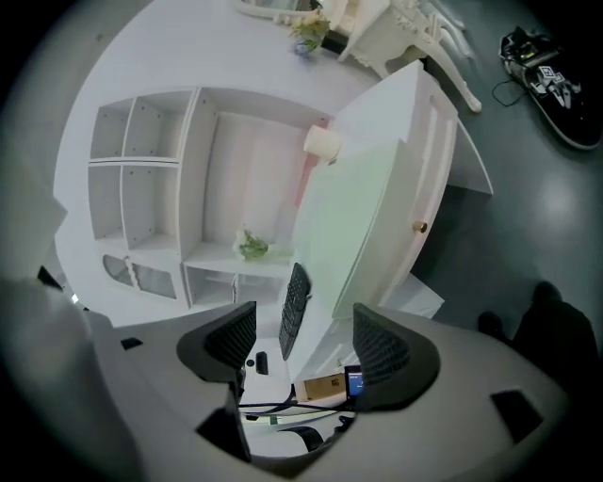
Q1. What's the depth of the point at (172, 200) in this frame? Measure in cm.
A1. 59.4cm

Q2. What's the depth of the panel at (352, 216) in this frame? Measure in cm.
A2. 19.4cm

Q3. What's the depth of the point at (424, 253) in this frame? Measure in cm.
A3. 74.5cm

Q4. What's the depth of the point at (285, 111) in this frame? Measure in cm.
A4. 46.4cm

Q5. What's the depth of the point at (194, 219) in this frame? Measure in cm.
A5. 58.4cm

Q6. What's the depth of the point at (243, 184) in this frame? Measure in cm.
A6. 66.7cm

